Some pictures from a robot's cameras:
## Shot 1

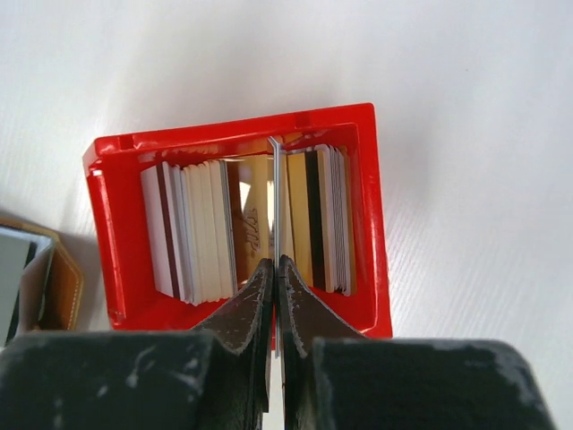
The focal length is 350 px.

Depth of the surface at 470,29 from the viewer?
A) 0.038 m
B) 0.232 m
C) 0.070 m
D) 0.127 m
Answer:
B
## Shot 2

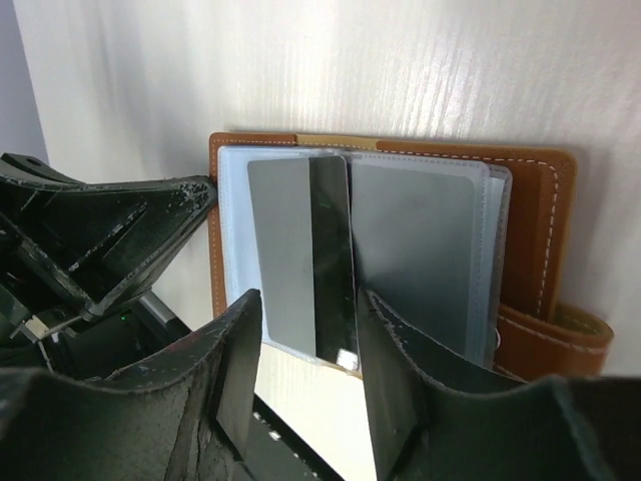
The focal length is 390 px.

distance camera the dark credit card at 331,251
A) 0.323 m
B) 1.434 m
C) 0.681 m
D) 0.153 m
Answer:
D
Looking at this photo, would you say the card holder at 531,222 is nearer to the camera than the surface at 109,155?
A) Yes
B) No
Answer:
A
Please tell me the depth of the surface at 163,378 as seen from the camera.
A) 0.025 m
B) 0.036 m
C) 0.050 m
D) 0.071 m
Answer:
D
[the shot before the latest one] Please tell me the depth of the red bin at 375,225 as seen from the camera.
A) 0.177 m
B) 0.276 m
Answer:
A
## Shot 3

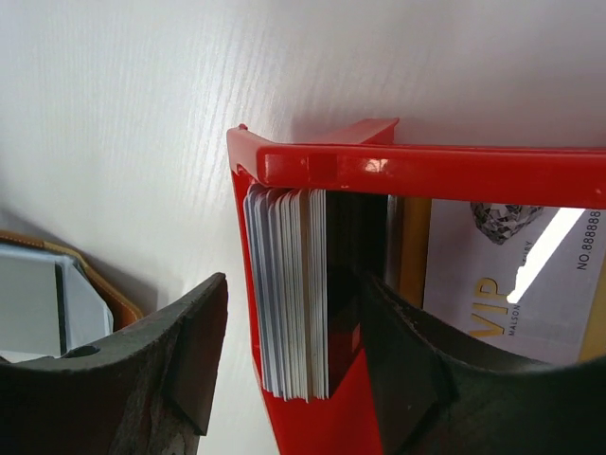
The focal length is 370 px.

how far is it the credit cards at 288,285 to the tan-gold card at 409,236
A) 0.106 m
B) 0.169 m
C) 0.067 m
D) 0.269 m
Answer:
C
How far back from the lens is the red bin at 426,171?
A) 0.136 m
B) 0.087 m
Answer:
B
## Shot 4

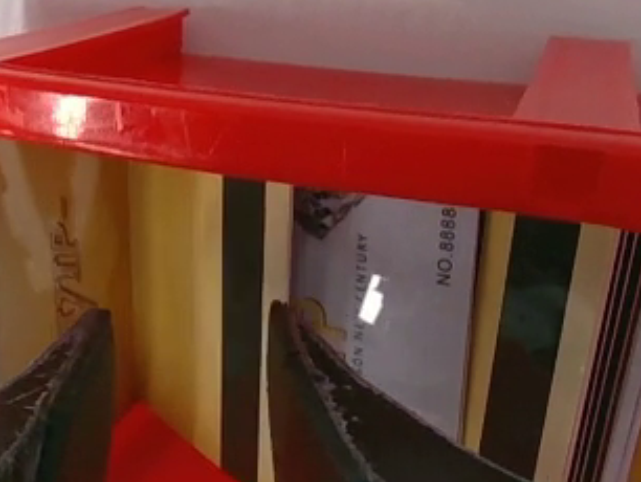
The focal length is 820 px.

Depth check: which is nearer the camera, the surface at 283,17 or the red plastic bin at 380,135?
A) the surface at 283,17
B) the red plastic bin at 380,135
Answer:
B
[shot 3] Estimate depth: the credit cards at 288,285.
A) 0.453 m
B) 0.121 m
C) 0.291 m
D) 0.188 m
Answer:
B
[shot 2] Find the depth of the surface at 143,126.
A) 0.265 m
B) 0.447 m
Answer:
A
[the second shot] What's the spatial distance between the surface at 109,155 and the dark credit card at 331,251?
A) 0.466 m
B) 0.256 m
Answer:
B
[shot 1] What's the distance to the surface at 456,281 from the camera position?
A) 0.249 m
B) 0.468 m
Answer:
A
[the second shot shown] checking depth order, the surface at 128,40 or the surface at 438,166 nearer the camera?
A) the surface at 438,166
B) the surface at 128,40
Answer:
A
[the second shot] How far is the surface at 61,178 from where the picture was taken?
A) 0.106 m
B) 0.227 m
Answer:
B
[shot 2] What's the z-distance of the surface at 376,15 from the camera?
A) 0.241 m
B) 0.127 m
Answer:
B
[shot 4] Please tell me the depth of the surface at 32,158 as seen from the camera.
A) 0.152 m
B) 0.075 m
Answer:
A
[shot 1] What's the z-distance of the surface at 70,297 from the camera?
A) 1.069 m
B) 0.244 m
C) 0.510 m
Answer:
B
